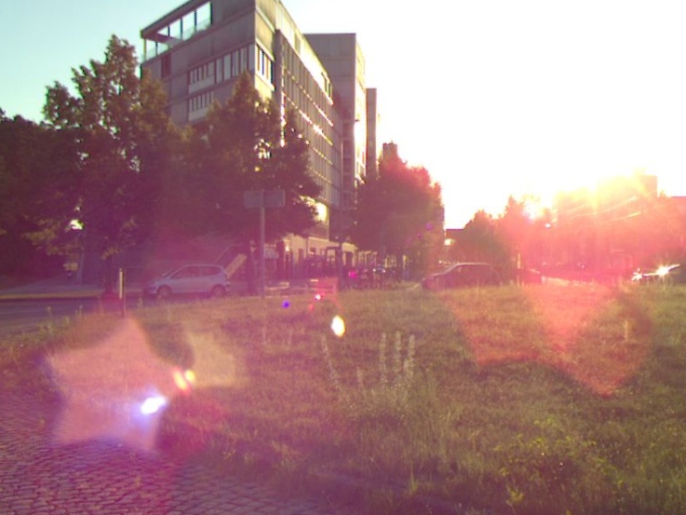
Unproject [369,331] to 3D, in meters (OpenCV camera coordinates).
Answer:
(0.41, 1.10, 14.27)

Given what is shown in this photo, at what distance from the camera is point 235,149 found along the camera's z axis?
5394 centimetres

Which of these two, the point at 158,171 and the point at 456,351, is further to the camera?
the point at 158,171

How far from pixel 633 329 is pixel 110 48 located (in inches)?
1671

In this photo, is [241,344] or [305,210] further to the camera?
[305,210]

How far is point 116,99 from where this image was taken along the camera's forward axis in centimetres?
4788

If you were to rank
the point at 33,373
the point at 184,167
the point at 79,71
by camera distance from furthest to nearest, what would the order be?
1. the point at 184,167
2. the point at 79,71
3. the point at 33,373

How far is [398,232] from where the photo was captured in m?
71.3

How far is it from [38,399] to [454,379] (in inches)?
157

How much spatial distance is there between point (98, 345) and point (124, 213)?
37.4 m

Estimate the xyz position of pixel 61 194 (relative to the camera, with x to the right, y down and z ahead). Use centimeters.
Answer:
(-1445, -317, 4837)

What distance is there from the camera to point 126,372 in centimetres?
989

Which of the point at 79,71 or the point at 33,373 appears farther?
the point at 79,71

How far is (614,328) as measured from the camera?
524 inches

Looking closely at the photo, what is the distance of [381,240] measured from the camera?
71.0m

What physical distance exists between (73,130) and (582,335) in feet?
136

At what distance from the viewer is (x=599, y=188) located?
56439 mm

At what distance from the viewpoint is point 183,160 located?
53.4 metres

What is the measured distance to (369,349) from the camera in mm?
11682

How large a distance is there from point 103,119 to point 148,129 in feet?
10.9

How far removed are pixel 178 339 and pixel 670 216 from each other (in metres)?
71.2

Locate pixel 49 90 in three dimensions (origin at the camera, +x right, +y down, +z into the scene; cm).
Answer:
(-1548, -860, 4964)

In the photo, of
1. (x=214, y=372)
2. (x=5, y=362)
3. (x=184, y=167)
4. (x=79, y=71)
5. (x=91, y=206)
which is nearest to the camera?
(x=214, y=372)
